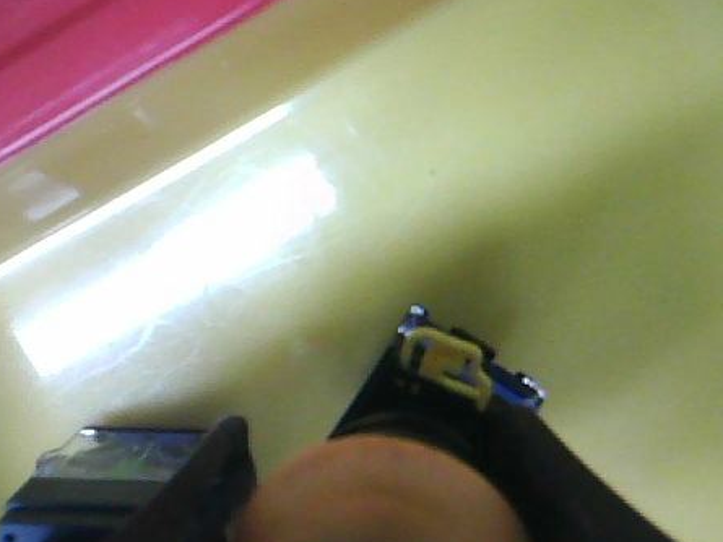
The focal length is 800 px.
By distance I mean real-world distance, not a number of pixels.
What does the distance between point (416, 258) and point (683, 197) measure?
5.6 centimetres

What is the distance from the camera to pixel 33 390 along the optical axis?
18.3 centimetres

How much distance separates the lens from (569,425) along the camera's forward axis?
176 mm

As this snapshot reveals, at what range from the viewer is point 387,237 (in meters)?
0.17

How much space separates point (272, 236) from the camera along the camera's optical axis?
0.570 feet

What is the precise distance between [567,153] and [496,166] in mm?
15

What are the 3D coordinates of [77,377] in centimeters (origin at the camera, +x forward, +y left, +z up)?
(18.2, 6.4, -2.4)

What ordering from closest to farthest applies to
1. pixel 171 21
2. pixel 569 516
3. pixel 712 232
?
1. pixel 569 516
2. pixel 171 21
3. pixel 712 232

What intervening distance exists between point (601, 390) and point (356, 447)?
0.328 feet

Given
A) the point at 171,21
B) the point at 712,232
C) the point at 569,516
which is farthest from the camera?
the point at 712,232

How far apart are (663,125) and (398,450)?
107mm

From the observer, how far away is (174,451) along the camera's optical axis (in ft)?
0.56

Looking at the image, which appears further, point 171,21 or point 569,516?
point 171,21

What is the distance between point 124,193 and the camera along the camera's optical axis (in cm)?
17.4

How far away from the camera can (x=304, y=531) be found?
0.08m

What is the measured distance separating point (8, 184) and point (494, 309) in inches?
3.96

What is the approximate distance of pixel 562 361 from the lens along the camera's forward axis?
6.83 inches

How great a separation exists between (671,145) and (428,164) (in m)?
0.05

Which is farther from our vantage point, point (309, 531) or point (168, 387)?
point (168, 387)

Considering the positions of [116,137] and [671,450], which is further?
[671,450]

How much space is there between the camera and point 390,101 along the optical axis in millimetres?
168

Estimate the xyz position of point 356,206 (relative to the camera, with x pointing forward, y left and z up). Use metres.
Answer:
(0.172, 0.001, 0.014)

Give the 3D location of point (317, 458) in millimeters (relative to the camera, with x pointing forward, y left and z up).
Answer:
(89, 5, -21)
